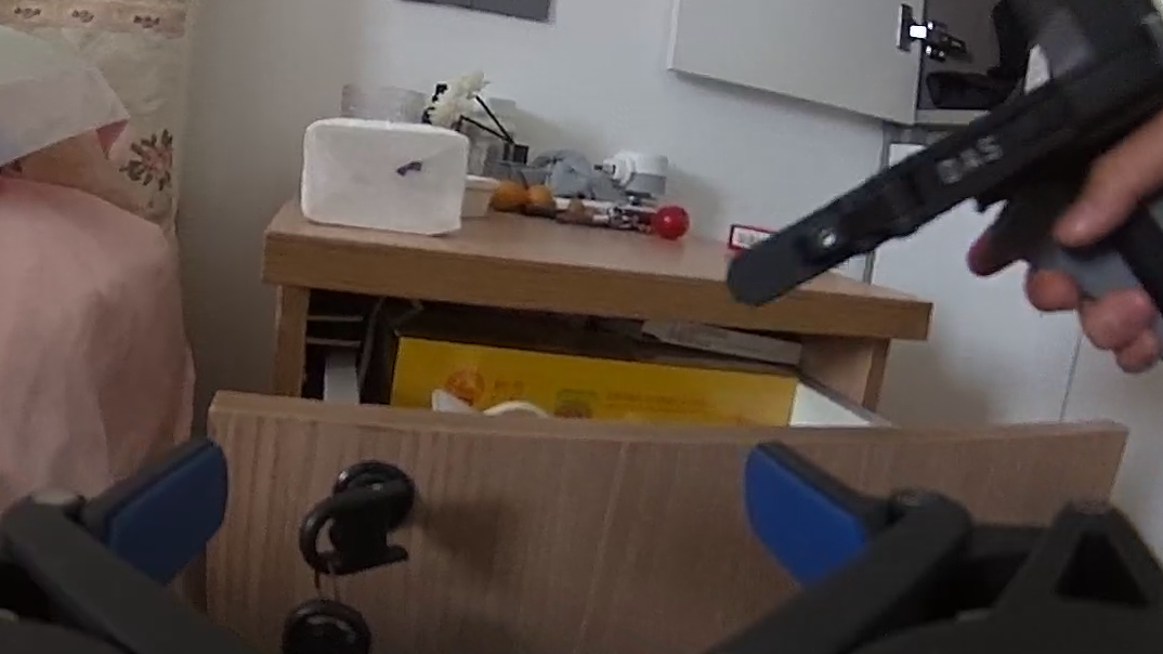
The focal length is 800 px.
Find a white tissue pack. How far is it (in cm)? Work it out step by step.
Position in the image: (366, 173)
Endpoints: (304, 166), (465, 184)
Size in the image = √((465 − 304)² + (184 − 166)²) = 162 px
True size ≈ 9.0 cm
Depth = focal length × true size / size in the image = 800 × 9.0 / 162 = 44.4 cm
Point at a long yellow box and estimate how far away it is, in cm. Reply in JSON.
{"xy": [600, 389], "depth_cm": 47.6}
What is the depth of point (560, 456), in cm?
23.7
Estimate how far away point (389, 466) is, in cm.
22.5
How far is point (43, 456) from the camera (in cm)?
29.1
